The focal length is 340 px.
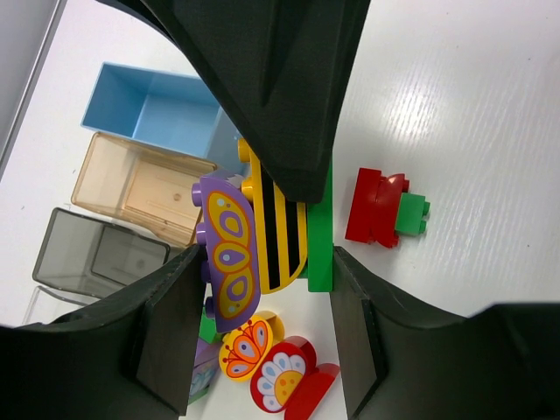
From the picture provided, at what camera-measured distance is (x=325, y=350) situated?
1.029 feet

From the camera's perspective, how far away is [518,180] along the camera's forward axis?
28.3 centimetres

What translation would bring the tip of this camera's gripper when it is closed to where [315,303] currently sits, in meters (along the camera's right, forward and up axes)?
(0.037, 0.174, -0.069)

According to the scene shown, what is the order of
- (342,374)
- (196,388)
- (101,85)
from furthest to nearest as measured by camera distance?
1. (101,85)
2. (196,388)
3. (342,374)

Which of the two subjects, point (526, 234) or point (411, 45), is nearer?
point (526, 234)

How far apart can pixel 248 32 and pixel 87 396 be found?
8.9 centimetres

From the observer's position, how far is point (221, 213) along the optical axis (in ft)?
0.419

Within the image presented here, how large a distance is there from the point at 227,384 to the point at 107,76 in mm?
346

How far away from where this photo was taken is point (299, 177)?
109 millimetres

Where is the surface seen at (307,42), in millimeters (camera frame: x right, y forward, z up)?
(6, 91, 45)

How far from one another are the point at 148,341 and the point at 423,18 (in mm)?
372

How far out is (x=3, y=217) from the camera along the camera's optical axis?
1.595 feet

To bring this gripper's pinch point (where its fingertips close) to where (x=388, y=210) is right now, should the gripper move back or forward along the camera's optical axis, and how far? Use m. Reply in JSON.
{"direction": "forward", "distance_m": 0.135}

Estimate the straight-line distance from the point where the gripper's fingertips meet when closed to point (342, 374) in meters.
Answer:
0.056

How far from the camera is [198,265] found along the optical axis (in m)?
0.131

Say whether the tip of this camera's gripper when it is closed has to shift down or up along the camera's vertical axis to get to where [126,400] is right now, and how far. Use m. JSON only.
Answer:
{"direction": "down", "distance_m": 0.022}

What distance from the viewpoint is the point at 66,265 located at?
0.386 metres

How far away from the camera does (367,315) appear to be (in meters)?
0.082

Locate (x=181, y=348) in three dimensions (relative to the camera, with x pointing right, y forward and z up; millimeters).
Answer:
(-32, 109, -44)

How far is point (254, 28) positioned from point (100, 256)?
0.403 meters

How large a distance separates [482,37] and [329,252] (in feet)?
0.979

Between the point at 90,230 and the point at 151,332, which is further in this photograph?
the point at 90,230

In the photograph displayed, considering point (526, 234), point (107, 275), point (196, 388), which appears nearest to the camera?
point (526, 234)

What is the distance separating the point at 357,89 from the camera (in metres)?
0.342

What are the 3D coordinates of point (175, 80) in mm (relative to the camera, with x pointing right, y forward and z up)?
(-108, 342, 131)

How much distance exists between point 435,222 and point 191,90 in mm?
276

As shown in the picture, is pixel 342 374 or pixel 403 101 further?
pixel 403 101
